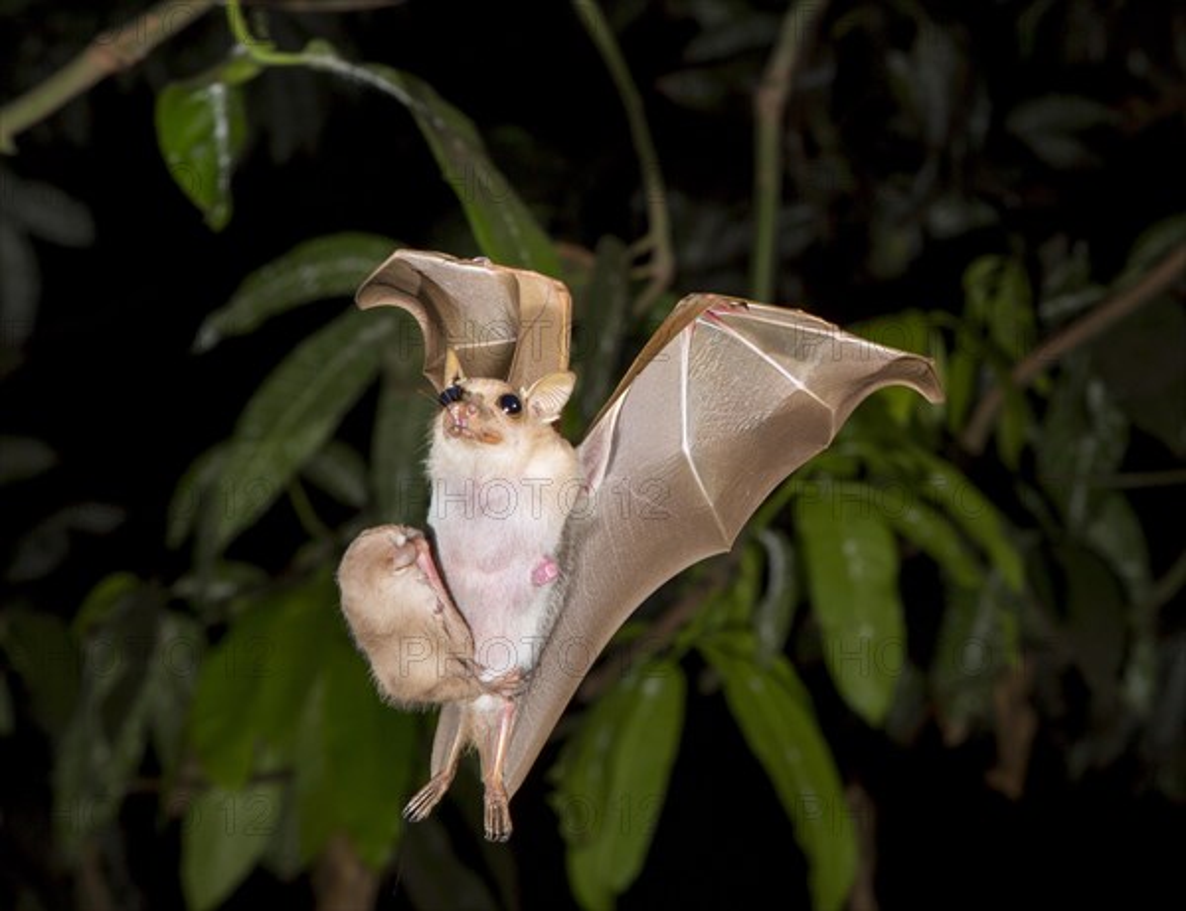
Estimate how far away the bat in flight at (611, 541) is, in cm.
131.4
